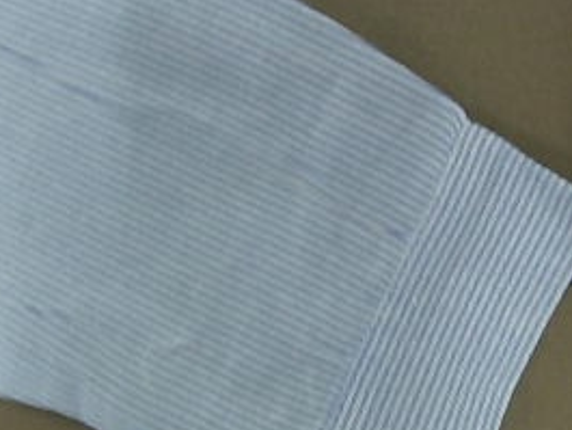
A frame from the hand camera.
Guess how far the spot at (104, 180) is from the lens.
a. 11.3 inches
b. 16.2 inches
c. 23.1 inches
a

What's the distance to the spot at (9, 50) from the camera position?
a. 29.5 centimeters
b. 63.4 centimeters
a

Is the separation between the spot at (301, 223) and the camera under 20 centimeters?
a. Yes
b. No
b

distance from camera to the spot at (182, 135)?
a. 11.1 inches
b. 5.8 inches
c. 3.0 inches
a

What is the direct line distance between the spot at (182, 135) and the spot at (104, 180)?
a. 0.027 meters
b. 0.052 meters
a

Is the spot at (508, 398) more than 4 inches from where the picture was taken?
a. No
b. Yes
b

